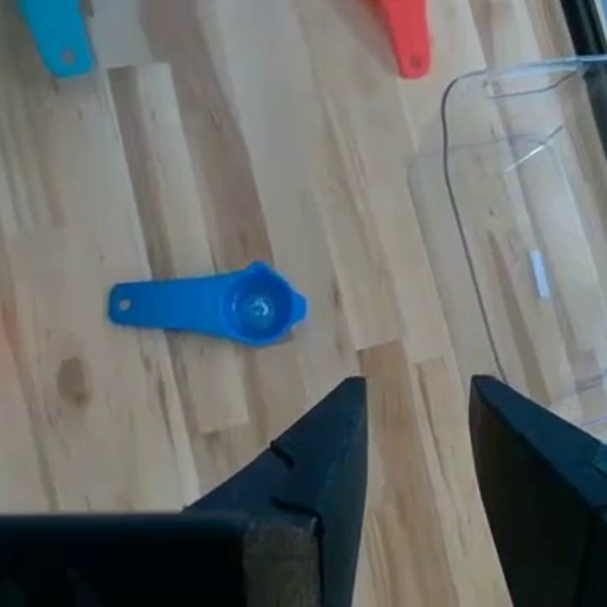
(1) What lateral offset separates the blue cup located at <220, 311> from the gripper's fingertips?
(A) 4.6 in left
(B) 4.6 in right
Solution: A
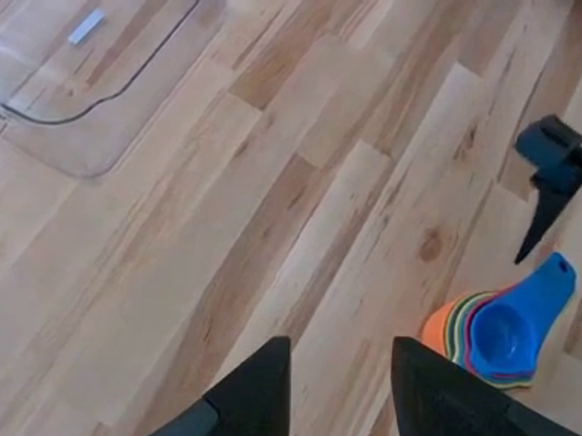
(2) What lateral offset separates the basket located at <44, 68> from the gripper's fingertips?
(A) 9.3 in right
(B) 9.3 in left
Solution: B
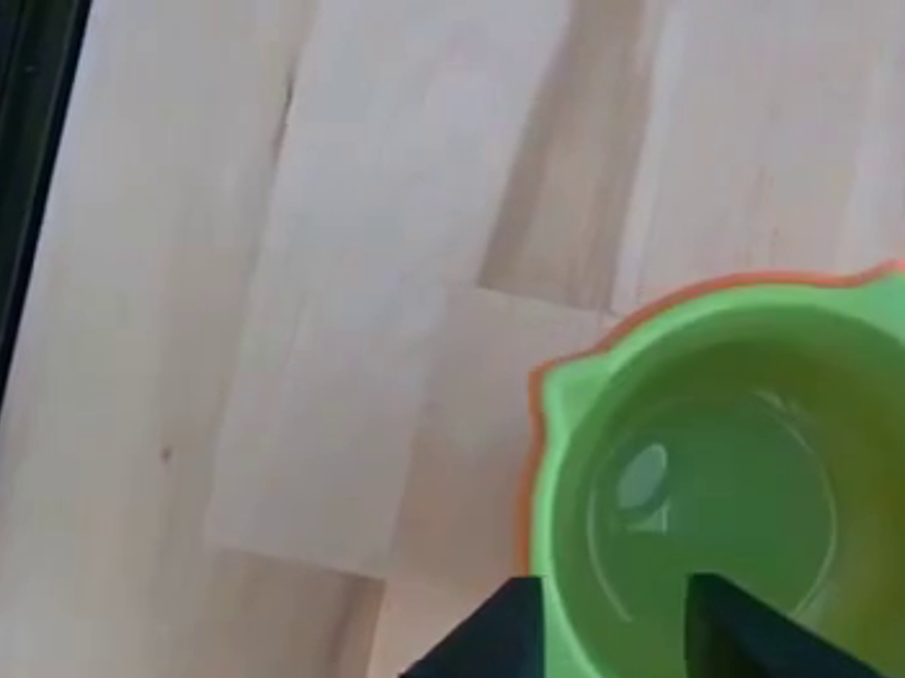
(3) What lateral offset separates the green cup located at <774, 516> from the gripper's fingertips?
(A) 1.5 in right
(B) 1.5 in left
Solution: A
